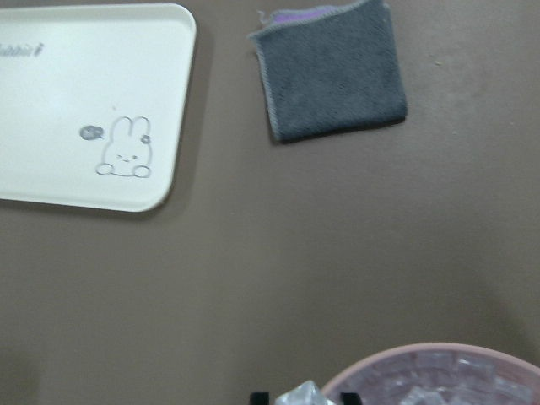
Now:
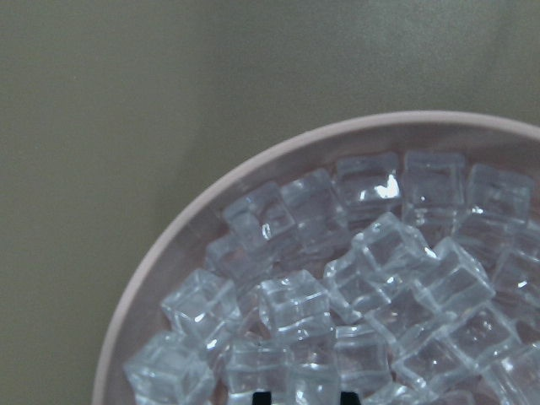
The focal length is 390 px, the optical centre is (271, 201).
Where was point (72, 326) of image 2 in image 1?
out of view
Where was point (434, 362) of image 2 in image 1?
out of view
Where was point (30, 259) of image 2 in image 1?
out of view
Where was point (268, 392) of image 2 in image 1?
out of view
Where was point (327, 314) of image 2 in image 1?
out of view
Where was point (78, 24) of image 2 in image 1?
[202, 258]
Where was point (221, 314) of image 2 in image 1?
out of view
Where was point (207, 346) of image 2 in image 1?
out of view
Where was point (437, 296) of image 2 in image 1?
out of view
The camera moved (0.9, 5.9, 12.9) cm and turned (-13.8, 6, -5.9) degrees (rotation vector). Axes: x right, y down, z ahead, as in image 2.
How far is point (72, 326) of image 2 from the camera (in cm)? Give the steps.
In image 1: out of view, so can't triangulate
Depth ≈ 22.3 cm
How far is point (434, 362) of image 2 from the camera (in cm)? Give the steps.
In image 1: out of view, so can't triangulate
Depth ≈ 16.6 cm
